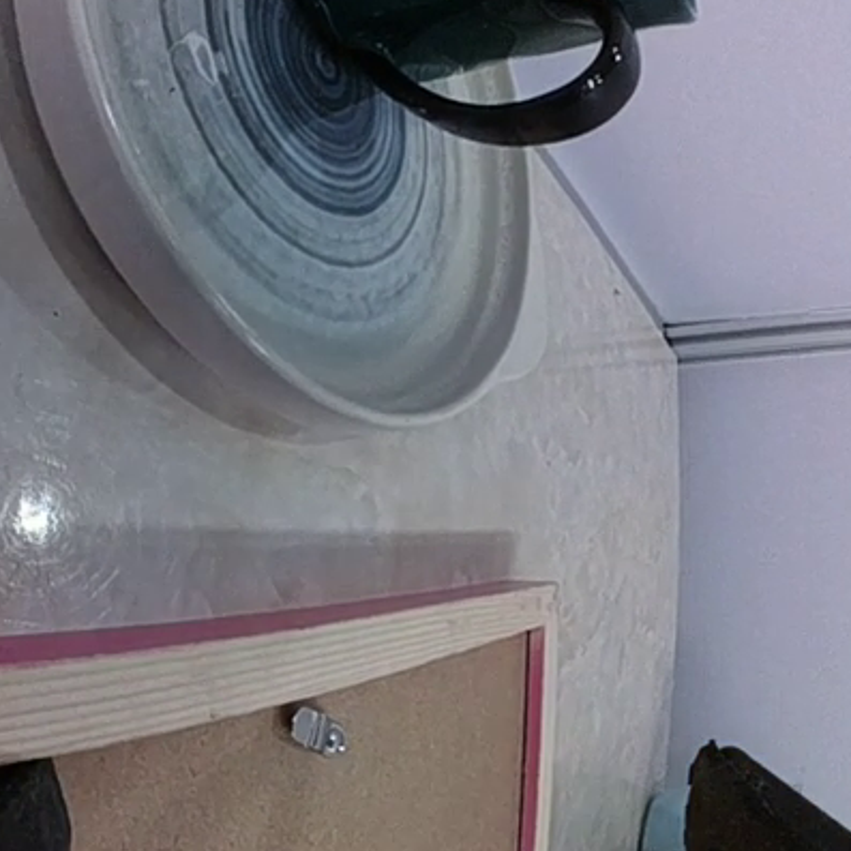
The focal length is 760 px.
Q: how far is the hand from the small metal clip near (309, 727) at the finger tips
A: 5.6 centimetres.
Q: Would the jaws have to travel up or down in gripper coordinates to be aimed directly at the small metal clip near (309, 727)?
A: Down.
